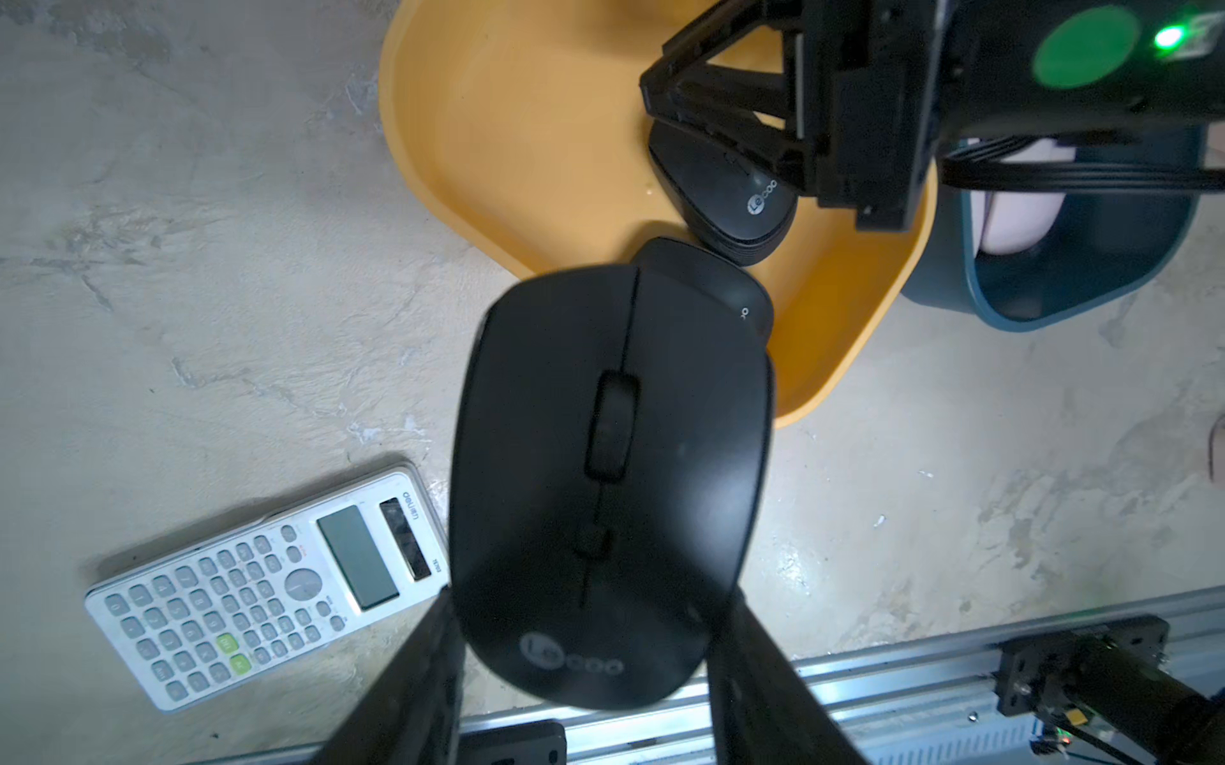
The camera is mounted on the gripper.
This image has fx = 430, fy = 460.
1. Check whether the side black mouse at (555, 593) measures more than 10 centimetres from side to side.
no
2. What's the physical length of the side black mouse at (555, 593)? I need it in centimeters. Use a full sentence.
Physically, the side black mouse at (555, 593) is about 7.6 centimetres in length.
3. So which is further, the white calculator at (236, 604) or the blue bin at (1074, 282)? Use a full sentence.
Of the white calculator at (236, 604) and the blue bin at (1074, 282), the one sitting further away is the blue bin.
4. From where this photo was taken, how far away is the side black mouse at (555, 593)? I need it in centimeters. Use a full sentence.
Along the camera's viewing axis, the side black mouse at (555, 593) is 7.5 centimetres out.
